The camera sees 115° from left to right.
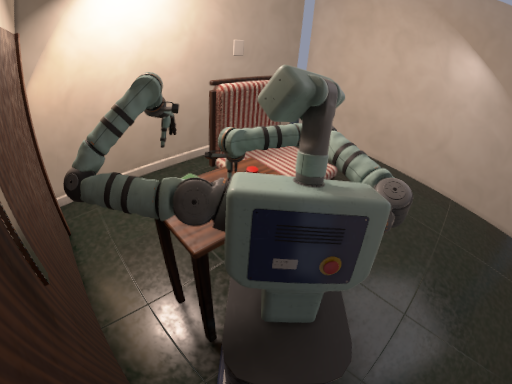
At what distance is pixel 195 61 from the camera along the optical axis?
2384 mm

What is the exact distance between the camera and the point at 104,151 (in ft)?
1.733

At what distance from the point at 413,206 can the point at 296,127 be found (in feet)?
8.014

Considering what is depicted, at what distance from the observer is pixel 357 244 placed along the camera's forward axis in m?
0.479

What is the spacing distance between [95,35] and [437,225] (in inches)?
148.36

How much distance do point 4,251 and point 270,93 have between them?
698 mm

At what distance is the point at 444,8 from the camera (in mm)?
1861

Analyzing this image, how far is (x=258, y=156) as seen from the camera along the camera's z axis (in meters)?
2.042

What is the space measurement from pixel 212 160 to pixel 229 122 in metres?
0.332

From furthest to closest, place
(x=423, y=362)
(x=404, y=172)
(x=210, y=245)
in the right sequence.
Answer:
1. (x=404, y=172)
2. (x=423, y=362)
3. (x=210, y=245)

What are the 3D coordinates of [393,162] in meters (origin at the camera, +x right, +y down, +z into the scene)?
(1.944, -0.417, 3.226)

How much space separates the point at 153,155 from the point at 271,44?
2.044 metres

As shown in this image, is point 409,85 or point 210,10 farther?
point 409,85

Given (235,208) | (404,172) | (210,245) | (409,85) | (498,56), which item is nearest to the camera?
(235,208)

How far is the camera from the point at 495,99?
1861 millimetres

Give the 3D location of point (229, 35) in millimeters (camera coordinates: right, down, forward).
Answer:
(-297, -1756, 2477)

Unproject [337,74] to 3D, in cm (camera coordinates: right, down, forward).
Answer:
(120.9, -174.3, 337.1)

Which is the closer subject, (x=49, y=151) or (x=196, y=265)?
(x=196, y=265)

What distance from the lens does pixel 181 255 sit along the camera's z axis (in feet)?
5.738

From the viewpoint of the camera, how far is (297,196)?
45.2cm

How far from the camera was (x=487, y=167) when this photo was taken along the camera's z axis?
7.209 feet

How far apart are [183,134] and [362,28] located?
109.42 inches

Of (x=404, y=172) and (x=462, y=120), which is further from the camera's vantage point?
(x=404, y=172)
